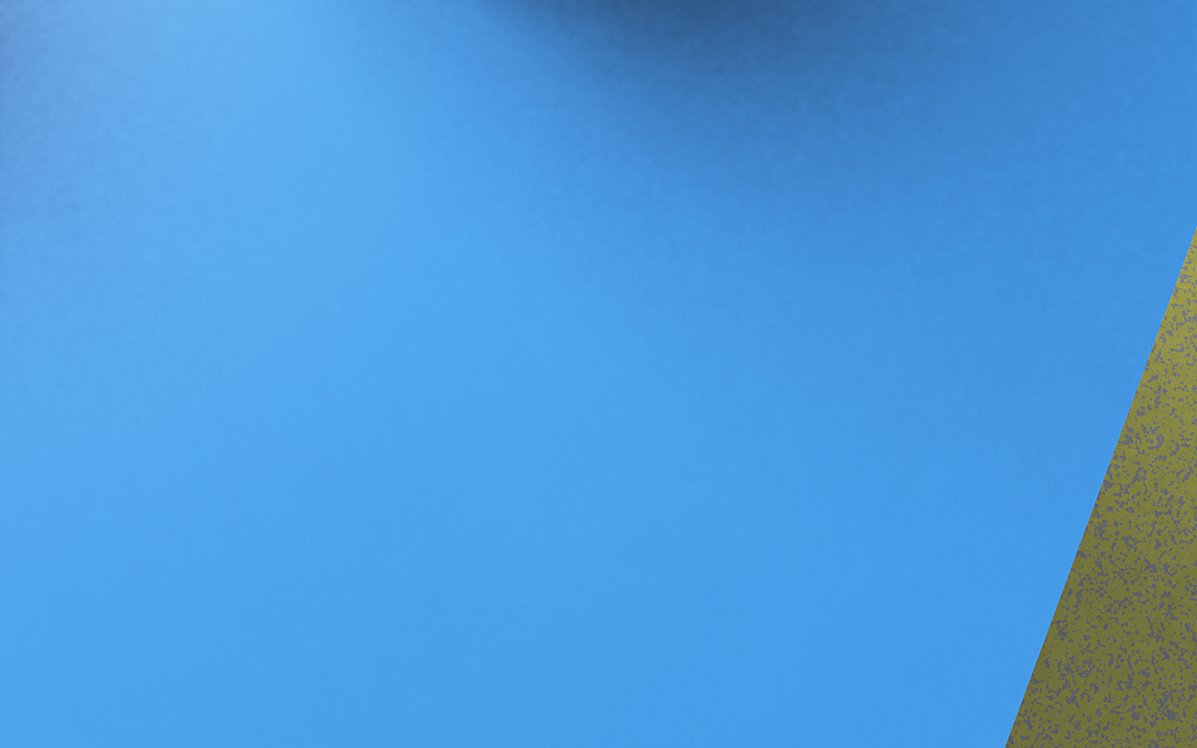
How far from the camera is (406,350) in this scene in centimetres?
22.0

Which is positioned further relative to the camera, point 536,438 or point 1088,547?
point 1088,547

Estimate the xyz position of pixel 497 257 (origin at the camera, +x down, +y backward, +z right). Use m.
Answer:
(-0.017, -0.221, -0.015)

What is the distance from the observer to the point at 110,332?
0.723 ft

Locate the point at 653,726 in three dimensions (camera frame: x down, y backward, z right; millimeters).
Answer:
(50, -214, 8)

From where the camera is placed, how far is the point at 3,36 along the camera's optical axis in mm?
225

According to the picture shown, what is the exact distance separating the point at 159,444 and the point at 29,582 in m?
0.027

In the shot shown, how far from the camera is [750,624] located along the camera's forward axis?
0.216 metres

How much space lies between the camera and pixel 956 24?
0.735 feet

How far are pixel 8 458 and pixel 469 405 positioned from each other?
67 millimetres

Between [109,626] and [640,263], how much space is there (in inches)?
3.65

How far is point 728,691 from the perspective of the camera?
0.215m

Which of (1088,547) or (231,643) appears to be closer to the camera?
(231,643)

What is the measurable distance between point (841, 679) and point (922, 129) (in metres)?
0.081

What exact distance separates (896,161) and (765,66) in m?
0.024

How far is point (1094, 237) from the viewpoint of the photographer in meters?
0.221

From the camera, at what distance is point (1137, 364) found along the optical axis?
0.718ft

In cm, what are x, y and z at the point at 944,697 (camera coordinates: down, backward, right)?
(4.6, -21.4, 4.9)

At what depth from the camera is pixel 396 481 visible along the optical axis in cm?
21.8

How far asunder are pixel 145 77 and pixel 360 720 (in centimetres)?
10.0
